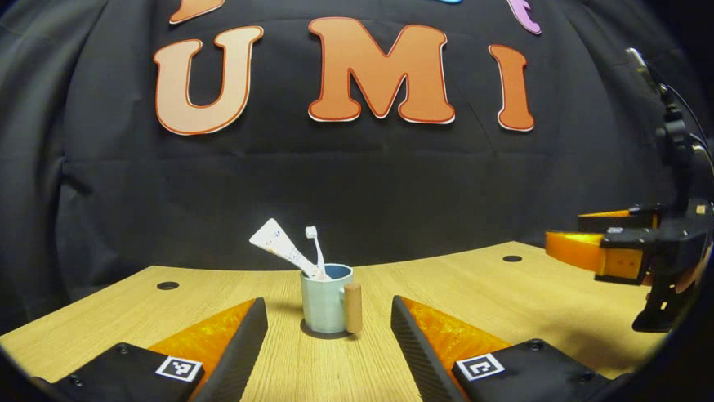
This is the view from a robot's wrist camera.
**Camera distance of the surface at x=460, y=91 in centimetres? Tell me briefly.**
58.1 cm from the camera.

**What is the distance between the camera and the surface at x=423, y=246 in centimetres? Tell me briefly.**
Looks like 68.4 cm.

**How far does the camera sit from the surface at x=473, y=27 in centimetres? Tell me briefly.**
Roughly 53.8 cm.

